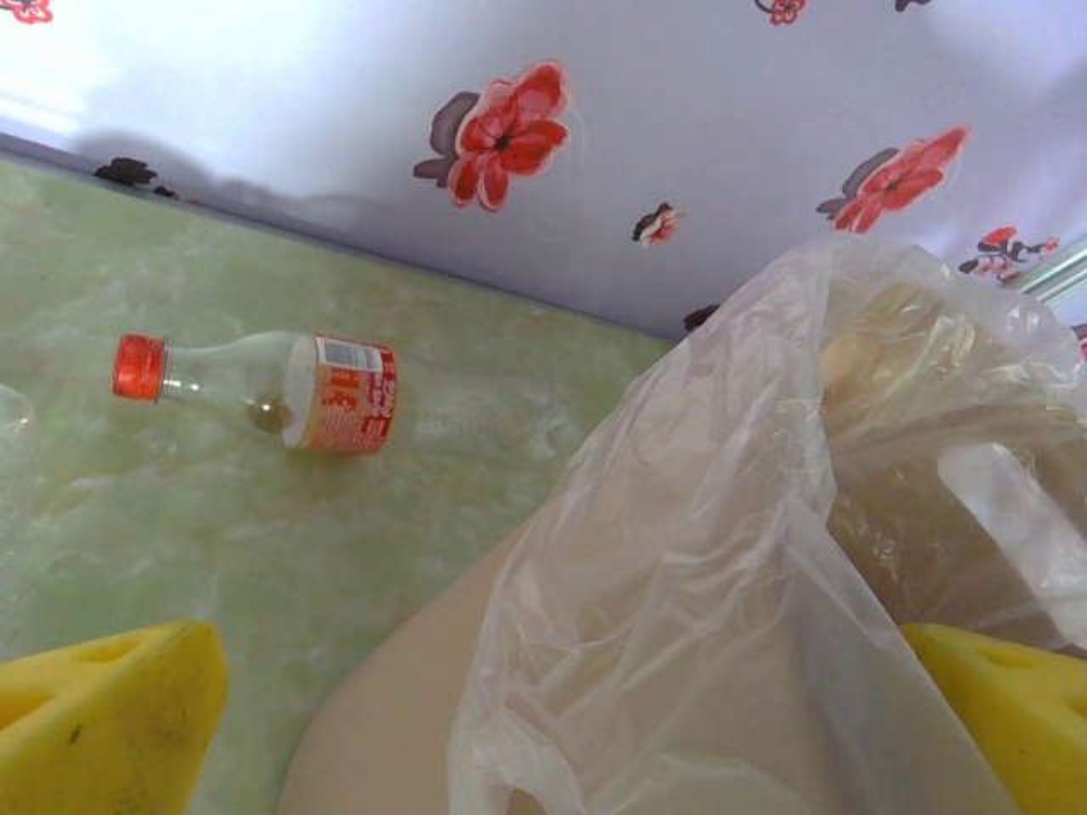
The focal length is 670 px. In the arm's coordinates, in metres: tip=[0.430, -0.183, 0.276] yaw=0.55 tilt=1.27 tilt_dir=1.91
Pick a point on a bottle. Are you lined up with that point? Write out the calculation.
Bottle: at (315, 391)
Where the gripper would land if it went straight down: below the picture
Offset right in the picture ≈ -0.012 m
Offset up in the picture ≈ 0.177 m
Picture right, in the arm's axes = (cos(yaw), sin(yaw)) = (cos(0.55), sin(0.55)) = (0.853, 0.523)
Picture up, in the arm's axes = (-sin(yaw), cos(yaw)) = (-0.523, 0.853)
Move = offset right * picture right + offset up * picture up = -0.012 * (0.853, 0.523) + 0.177 * (-0.523, 0.853) = (-0.103, 0.145) m
Goal = tip + move = (0.430, -0.183) + (-0.103, 0.145) = (0.327, -0.038) m
Distance to move = sqrt((-0.103)^2 + 0.145^2) = 0.178 m
Lined up (within 0.02 m)? 0.178 >= 0.02, so no
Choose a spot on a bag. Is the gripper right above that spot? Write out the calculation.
Bag: at (926, 408)
Where the gripper would land if it went straight down: below the picture
Offset right in the picture ≈ 0.139 m
Offset up in the picture ≈ 0.099 m
Picture right, in the arm's axes = (cos(yaw), sin(yaw)) = (cos(0.55), sin(0.55)) = (0.853, 0.523)
Picture up, in the arm's axes = (-sin(yaw), cos(yaw)) = (-0.523, 0.853)
Move = offset right * picture right + offset up * picture up = 0.139 * (0.853, 0.523) + 0.099 * (-0.523, 0.853) = (0.067, 0.157) m
Goal = tip + move = (0.430, -0.183) + (0.067, 0.157) = (0.497, -0.026) m
Distance to move = sqrt(0.067^2 + 0.157^2) = 0.171 m
Lined up (within 0.02 m)? 0.171 >= 0.02, so no
